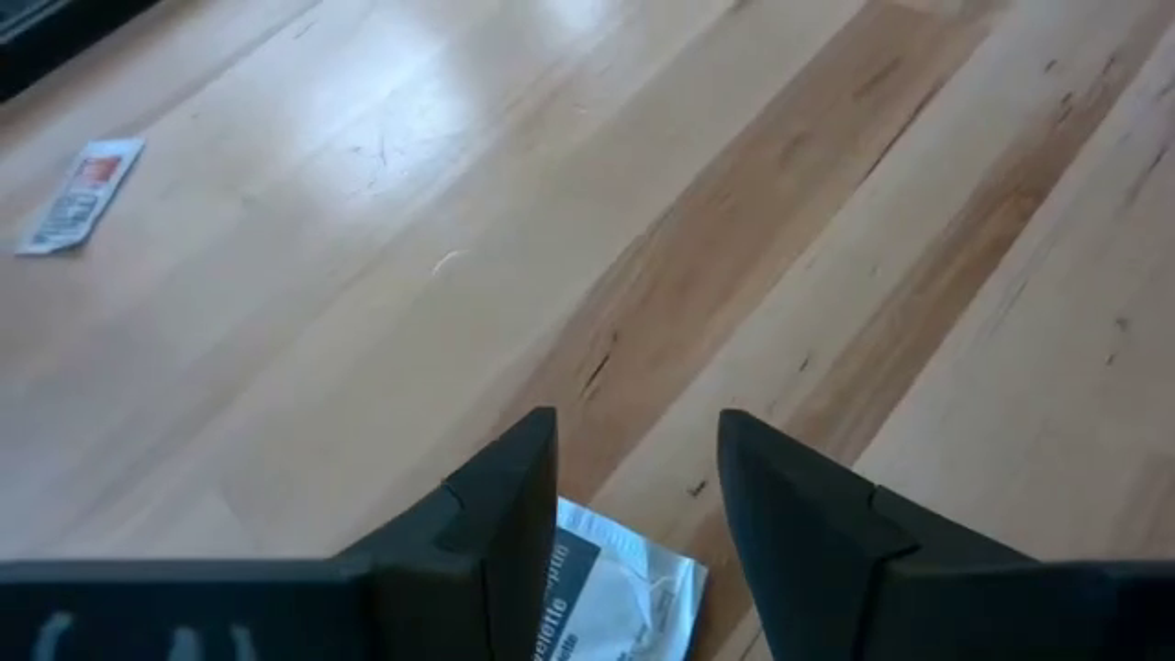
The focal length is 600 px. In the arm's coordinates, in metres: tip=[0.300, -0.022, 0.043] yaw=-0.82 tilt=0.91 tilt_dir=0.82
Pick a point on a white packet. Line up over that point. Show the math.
White packet: at (103, 162)
Going straight down, the gripper lands at: (651, 509)
Gap right in the image ≈ -0.230 m
Gap up in the image ≈ 0.158 m
Image right, in the arm's axes = (cos(yaw), sin(yaw)) = (cos(-0.82), sin(-0.82)) = (0.682, -0.731)
Image up, in the arm's axes = (-sin(yaw), cos(yaw)) = (0.731, 0.682)
Move = gap right · image right + gap up · image up = -0.230 · (0.682, -0.731) + 0.158 · (0.731, 0.682) = (-0.041, 0.276) m
Target = tip + move = (0.300, -0.022) + (-0.041, 0.276) = (0.259, 0.254) m
Length of the move = √((-0.041)² + 0.276²) = 0.279 m
Lined up before moving (within 0.02 m)? 0.279 ≥ 0.02, so no
